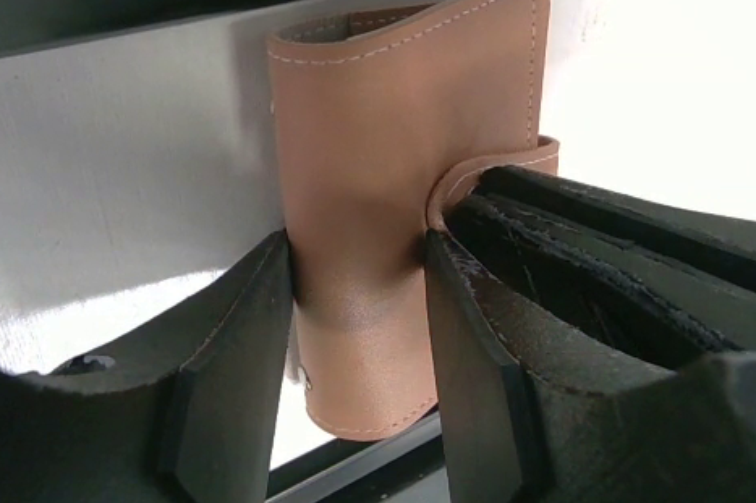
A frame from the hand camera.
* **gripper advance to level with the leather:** 9 mm
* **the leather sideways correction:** 9 mm to the right
